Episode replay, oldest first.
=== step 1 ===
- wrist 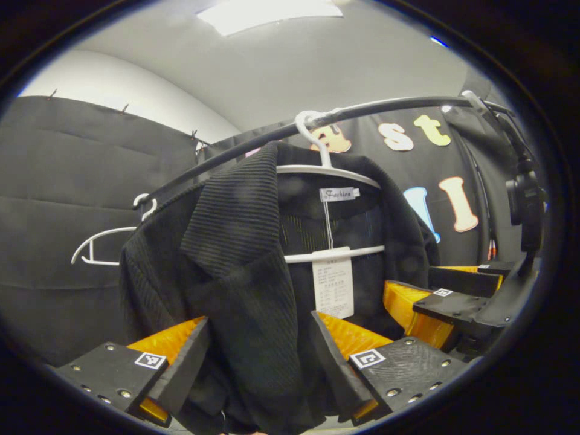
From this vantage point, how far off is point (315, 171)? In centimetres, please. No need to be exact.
21cm
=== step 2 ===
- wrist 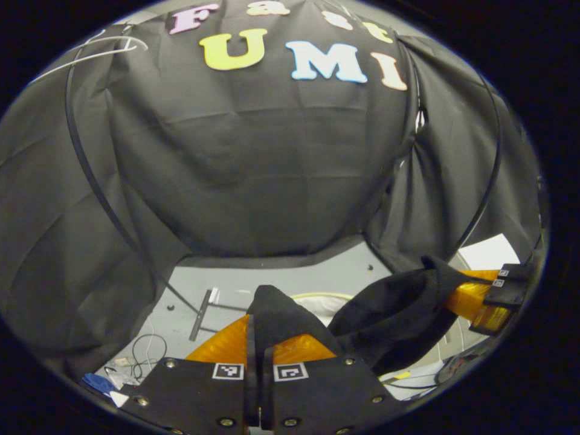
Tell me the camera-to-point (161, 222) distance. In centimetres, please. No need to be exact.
90cm
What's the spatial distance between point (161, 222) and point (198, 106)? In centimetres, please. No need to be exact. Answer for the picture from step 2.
72cm
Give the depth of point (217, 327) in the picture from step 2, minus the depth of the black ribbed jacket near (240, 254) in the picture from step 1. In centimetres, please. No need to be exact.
62cm
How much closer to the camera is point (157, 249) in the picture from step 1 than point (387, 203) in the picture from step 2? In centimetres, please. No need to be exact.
96cm
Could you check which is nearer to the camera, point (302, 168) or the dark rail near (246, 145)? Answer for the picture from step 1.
Point (302, 168)
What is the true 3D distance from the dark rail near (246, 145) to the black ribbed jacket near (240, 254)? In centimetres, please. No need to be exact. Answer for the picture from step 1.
21cm
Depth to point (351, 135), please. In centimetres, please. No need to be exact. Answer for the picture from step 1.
103cm
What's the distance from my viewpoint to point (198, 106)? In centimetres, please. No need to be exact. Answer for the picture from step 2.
61cm
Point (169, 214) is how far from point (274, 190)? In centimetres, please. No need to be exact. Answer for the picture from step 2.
57cm
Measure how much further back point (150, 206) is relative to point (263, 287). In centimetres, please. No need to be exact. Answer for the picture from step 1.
32cm
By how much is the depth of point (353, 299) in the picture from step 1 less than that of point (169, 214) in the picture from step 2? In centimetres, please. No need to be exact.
65cm
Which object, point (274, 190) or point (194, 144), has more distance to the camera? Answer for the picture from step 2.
Point (274, 190)
